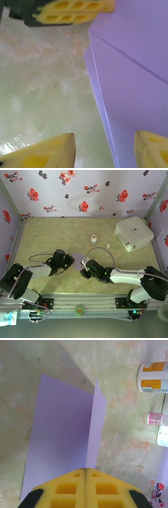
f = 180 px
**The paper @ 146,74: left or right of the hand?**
Right.

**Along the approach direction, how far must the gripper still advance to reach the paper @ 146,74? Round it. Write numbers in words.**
Eight centimetres.

